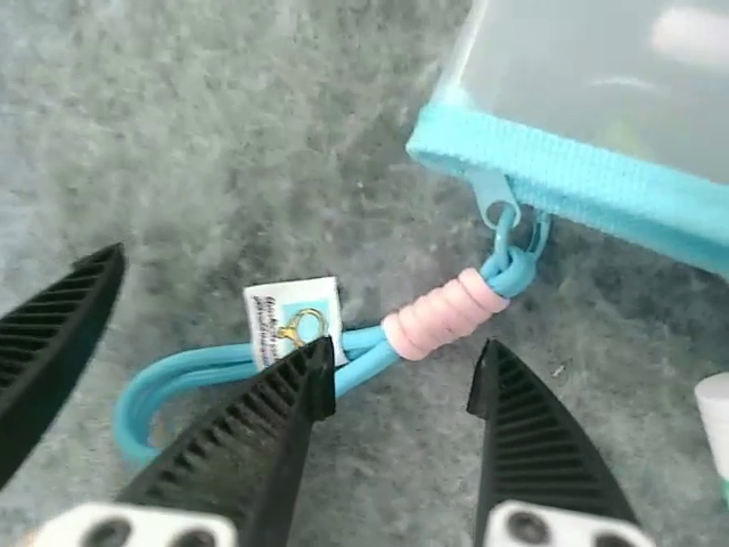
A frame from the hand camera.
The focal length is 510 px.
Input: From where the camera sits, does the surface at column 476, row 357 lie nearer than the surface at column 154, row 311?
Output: Yes
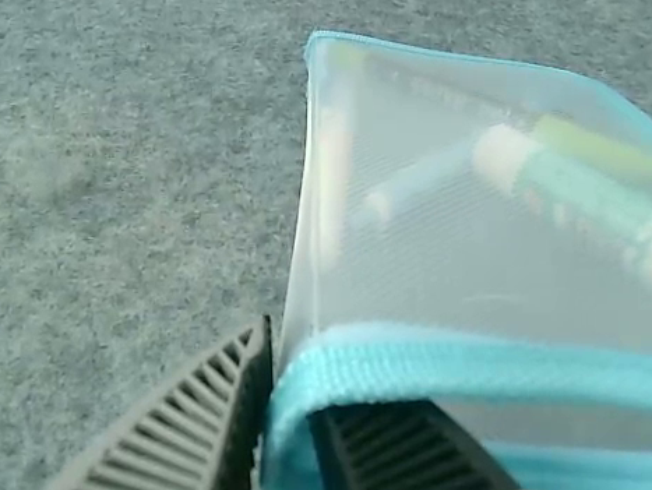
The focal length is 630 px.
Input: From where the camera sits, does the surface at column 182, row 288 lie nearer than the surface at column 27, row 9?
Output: Yes
